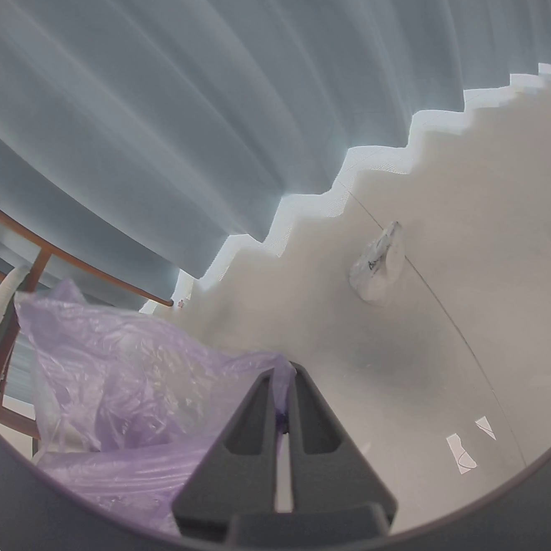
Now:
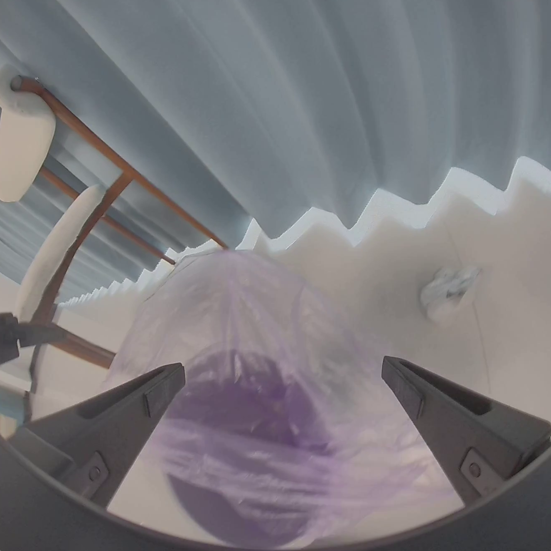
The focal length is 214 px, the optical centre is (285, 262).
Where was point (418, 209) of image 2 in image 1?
[325, 197]
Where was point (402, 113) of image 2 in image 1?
[262, 109]
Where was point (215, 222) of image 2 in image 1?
[142, 279]
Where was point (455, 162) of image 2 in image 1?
[349, 143]
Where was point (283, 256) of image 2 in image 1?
[214, 291]
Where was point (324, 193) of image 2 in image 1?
[228, 218]
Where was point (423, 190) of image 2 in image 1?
[323, 178]
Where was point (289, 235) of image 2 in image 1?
[215, 269]
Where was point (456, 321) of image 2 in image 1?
[400, 291]
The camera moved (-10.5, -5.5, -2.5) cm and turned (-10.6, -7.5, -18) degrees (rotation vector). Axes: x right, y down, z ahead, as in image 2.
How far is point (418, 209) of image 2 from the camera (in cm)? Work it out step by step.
Same point in image 1: (325, 197)
Lens distortion: too large to triangulate
Depth by eye ≈ 45.5 cm
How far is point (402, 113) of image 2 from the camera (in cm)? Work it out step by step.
Same point in image 1: (262, 109)
Lens distortion: too large to triangulate
Depth by eye ≈ 27.9 cm
